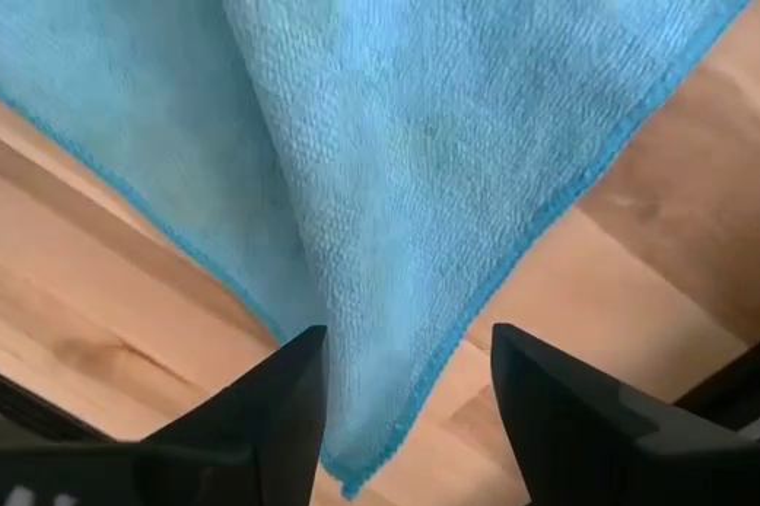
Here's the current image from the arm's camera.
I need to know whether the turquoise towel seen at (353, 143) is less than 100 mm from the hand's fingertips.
yes

